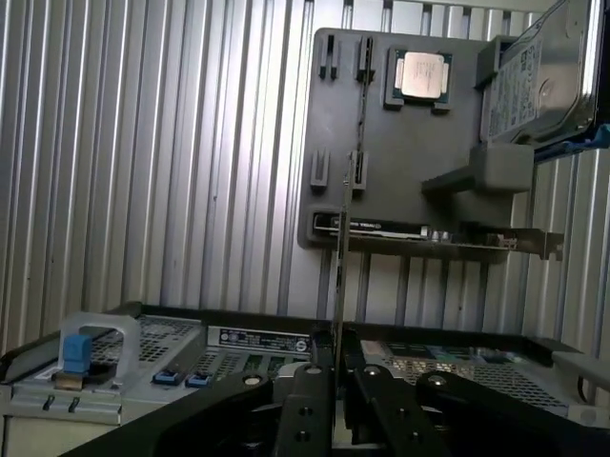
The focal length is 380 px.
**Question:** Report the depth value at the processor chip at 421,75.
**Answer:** 35.1 cm.

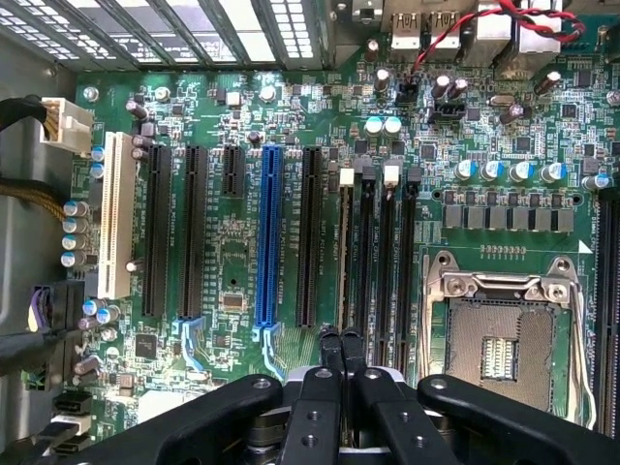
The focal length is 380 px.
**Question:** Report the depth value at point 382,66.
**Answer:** 19.3 cm.

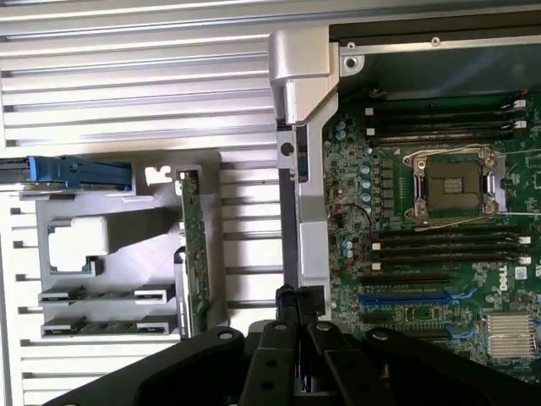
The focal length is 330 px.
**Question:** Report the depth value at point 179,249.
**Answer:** 31.0 cm.

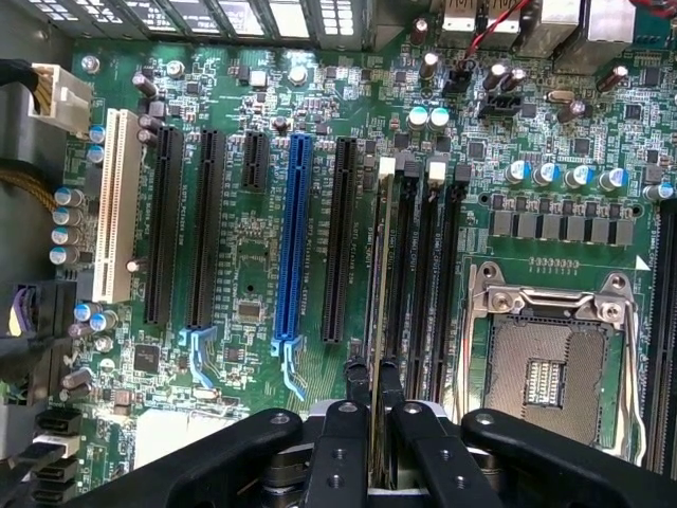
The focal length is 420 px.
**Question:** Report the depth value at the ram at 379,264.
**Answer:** 18.5 cm.

